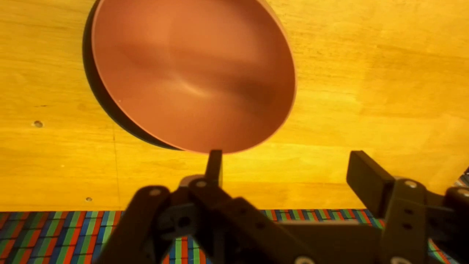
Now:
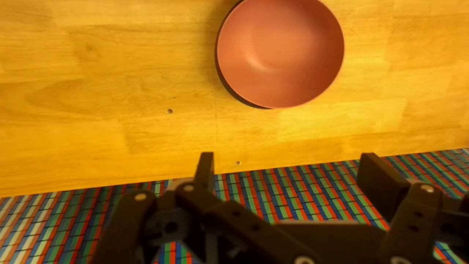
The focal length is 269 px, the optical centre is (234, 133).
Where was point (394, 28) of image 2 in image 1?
[375, 61]
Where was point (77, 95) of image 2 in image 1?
out of view
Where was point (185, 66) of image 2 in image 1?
[61, 62]
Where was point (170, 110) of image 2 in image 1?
[38, 123]
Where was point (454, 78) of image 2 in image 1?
[434, 133]
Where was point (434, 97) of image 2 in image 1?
[406, 152]
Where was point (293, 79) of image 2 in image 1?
[228, 109]
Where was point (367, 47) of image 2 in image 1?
[337, 79]
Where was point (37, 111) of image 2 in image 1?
out of view
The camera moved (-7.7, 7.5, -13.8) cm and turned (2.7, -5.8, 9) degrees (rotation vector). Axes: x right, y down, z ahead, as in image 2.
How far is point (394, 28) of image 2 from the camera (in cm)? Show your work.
Same point in image 1: (375, 61)
Lens distortion: small
With the camera's turn undone = (375, 61) rotated by (-2.7, 5.8, -9) degrees = (396, 46)
Shift in y = 46 - 28 = 18 px
Pixels from centre = 46 - 133 = -87 px
Depth = (focal length * move down - pixels from centre * move ahead) / shift = (269 * 7.5 - (-87) * (-13.8)) / 18 = (2017.5 - 1200.6) / 18 = 816.9 / 18 = 45.4 cm
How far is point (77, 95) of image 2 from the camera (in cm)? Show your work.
Same point in image 1: out of view, so can't triangulate
Depth by eye: about 42.7 cm
